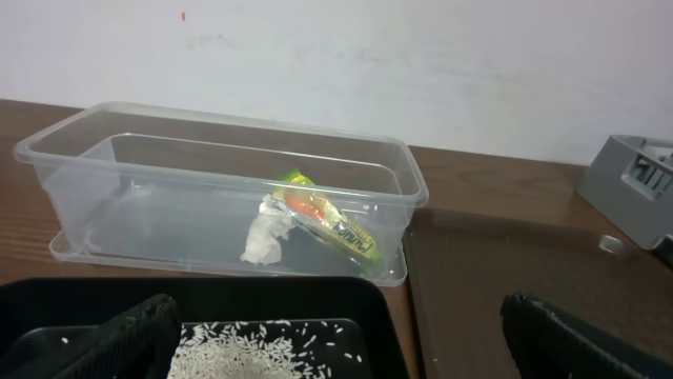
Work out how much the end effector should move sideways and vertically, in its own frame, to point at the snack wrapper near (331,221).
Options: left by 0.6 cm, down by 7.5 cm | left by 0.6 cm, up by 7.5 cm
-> left by 0.6 cm, down by 7.5 cm
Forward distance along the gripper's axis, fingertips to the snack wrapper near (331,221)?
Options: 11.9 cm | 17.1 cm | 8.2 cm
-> 17.1 cm
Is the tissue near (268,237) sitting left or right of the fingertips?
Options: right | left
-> left
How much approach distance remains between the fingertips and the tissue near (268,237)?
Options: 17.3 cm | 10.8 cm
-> 17.3 cm
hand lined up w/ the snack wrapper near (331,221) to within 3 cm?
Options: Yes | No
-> No
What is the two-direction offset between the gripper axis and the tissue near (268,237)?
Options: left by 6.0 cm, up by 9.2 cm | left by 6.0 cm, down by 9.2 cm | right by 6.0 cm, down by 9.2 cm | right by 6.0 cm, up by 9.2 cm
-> left by 6.0 cm, down by 9.2 cm
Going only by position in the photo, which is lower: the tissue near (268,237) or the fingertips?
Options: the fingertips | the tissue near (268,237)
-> the fingertips
